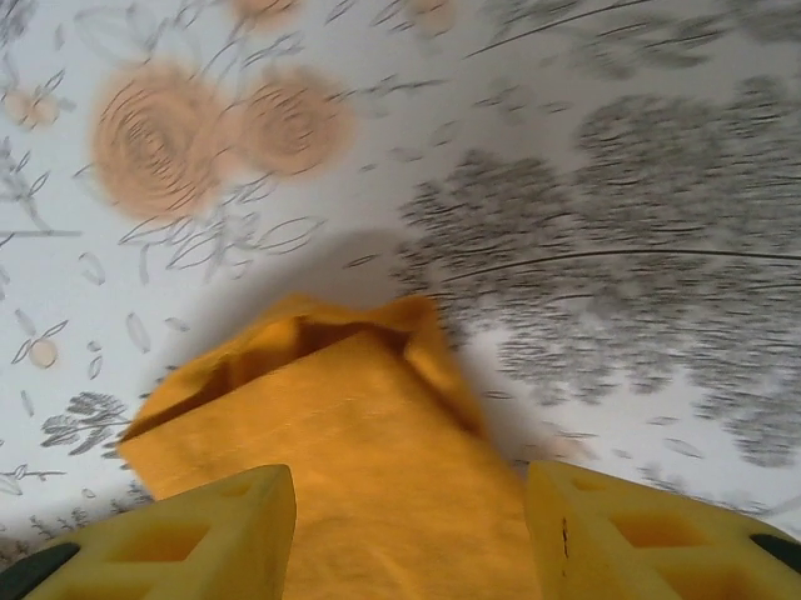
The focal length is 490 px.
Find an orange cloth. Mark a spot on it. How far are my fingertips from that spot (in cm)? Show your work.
Where the fingertips would meet: at (410, 485), depth ~ 9.3 cm
Orange cloth: at (352, 396), depth ~ 12.7 cm
Forward = object depth - fingertip depth = 12.7 - 9.3 = 3.4 cm
Right of the fingertips ~ -1.5 cm
Down from the fingertips ~ -1.0 cm
Straight-line distance = sqrt(forward**2 + right**2 + down**2) = sqrt(3.4**2 + (-1.5)**2 + (-1.0)**2) = 3.8 cm
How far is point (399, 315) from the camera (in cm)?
13.3
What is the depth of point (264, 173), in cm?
14.1
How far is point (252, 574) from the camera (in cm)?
7.1
